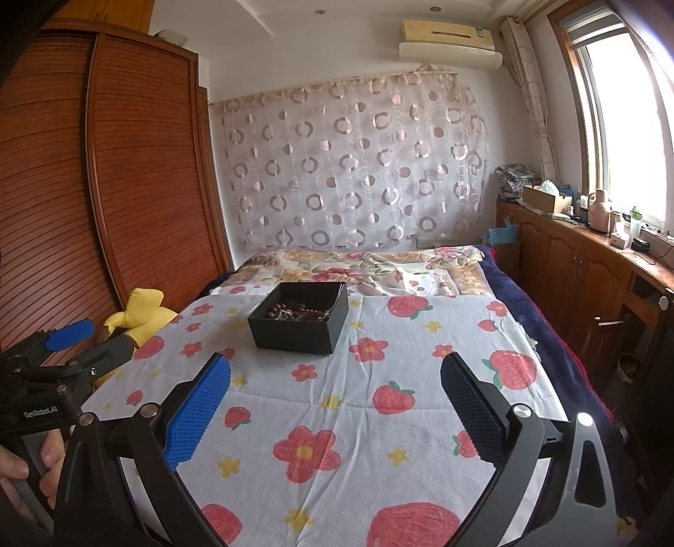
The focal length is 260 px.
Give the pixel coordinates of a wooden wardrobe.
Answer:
[84,211]

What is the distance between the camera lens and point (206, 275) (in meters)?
1.291

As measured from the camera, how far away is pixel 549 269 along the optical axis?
119.8 centimetres

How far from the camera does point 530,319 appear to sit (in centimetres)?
74.9

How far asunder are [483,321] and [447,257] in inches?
39.63

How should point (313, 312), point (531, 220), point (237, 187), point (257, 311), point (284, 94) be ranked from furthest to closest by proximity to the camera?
point (237, 187), point (284, 94), point (531, 220), point (313, 312), point (257, 311)

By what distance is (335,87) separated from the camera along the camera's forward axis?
5.503 feet

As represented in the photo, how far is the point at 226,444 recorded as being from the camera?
0.228 meters

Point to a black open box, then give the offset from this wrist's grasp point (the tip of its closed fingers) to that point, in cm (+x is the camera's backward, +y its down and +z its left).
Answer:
(300,333), offset (-22.4, 3.2, 5.0)

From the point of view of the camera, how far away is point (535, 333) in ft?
2.236

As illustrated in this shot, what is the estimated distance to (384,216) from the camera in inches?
83.07

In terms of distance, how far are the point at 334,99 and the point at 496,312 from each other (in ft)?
6.766

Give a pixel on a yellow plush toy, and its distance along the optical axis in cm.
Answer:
(141,314), 63.0 cm

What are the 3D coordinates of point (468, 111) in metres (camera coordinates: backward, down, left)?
(-1.580, -1.417, -1.087)

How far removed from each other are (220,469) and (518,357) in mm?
399

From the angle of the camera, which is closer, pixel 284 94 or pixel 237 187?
pixel 284 94

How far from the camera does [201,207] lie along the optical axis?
1.238m

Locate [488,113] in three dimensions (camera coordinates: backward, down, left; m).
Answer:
(-1.550, -1.433, -1.287)

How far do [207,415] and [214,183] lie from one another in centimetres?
244.8

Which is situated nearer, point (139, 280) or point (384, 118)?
point (139, 280)
